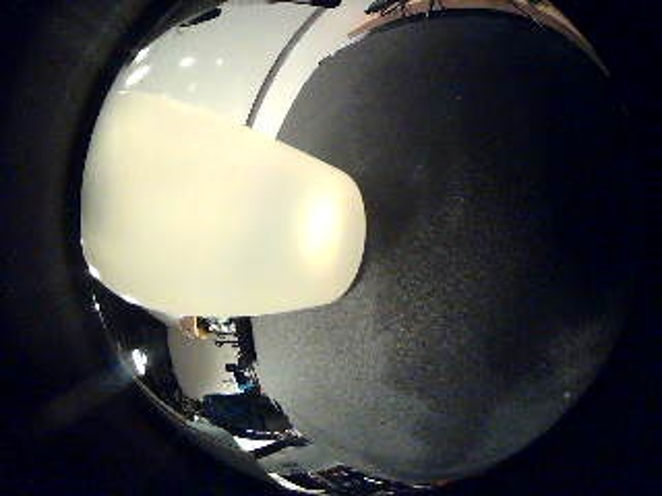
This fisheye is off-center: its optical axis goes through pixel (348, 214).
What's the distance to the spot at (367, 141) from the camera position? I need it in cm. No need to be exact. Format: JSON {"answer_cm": 8}
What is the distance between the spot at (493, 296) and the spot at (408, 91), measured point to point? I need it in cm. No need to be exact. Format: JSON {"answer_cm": 9}
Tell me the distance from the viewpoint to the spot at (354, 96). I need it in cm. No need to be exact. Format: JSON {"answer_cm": 10}
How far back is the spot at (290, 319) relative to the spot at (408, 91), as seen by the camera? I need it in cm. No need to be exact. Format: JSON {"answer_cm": 4}
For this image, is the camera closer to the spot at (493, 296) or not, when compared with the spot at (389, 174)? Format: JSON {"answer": true}
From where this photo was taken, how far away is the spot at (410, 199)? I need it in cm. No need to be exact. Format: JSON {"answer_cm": 5}
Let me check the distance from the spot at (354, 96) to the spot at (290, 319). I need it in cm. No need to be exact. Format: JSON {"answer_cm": 18}
